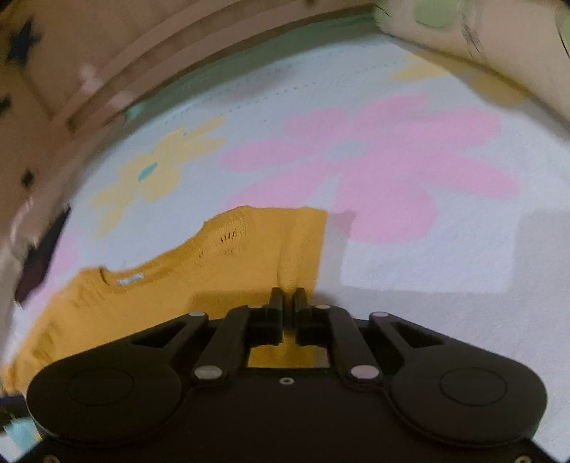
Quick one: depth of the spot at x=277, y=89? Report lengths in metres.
0.372 m
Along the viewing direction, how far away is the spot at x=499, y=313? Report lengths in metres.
0.105 m
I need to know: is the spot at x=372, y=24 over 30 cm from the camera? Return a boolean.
true
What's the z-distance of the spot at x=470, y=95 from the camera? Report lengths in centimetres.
21.1 cm
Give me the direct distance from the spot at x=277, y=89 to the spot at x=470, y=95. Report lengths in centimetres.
28.2 cm
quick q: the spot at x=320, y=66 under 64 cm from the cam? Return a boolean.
true
